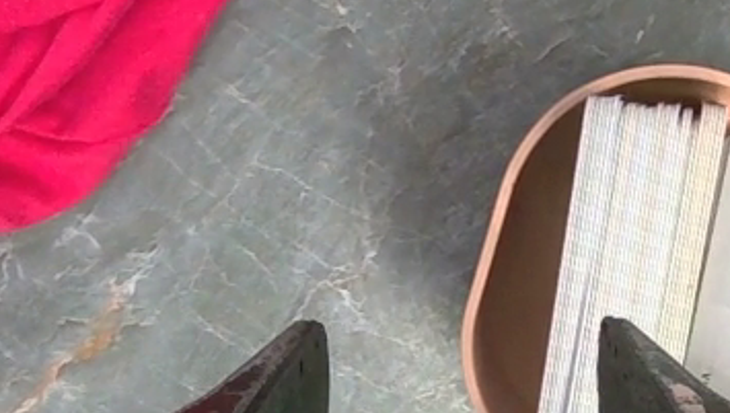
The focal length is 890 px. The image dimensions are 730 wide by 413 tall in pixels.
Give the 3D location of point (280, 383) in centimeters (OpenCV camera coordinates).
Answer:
(-1.0, 2.2, 11.2)

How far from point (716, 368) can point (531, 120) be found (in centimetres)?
8.1

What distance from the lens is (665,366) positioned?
0.367ft

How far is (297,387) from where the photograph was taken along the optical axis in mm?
120

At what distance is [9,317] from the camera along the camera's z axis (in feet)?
0.87

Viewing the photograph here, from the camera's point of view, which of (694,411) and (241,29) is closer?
(694,411)

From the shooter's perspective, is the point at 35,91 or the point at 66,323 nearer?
the point at 35,91

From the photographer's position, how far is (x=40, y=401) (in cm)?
26.9

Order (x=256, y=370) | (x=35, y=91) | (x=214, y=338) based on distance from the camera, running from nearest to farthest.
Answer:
(x=256, y=370) → (x=35, y=91) → (x=214, y=338)

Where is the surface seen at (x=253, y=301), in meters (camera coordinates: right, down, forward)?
(-0.030, 0.026, 0.253)

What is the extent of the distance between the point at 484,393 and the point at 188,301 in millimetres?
95

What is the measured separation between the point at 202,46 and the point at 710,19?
133mm

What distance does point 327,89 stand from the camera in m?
0.24

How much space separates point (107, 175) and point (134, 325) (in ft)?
0.14

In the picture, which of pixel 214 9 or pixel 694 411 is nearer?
pixel 694 411

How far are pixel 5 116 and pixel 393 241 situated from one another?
0.10 m

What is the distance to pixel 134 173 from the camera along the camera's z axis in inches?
9.95

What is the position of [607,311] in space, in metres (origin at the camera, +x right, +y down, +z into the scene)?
(0.050, 0.021, 0.177)

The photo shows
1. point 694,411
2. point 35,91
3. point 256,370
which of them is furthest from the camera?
point 35,91

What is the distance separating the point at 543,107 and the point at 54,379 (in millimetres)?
160

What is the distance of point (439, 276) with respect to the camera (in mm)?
242

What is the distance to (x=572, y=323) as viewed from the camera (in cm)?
17.9

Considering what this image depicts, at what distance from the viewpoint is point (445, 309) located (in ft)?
0.80
